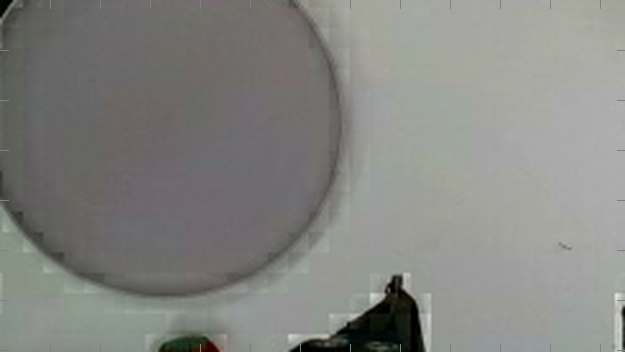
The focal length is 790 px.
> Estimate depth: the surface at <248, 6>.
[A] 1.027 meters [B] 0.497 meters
[B]
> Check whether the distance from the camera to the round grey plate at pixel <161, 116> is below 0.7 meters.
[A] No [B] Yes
[B]
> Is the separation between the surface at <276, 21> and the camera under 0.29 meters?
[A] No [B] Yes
[A]
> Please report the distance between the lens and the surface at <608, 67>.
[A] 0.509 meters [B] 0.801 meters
[A]
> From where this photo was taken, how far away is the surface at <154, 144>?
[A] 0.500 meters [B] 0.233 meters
[A]
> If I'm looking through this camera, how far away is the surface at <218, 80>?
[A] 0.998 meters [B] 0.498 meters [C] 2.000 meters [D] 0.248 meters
[B]
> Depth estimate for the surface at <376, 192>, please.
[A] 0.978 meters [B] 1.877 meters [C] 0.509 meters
[C]
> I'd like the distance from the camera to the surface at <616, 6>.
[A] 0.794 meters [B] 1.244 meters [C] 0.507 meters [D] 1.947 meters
[C]
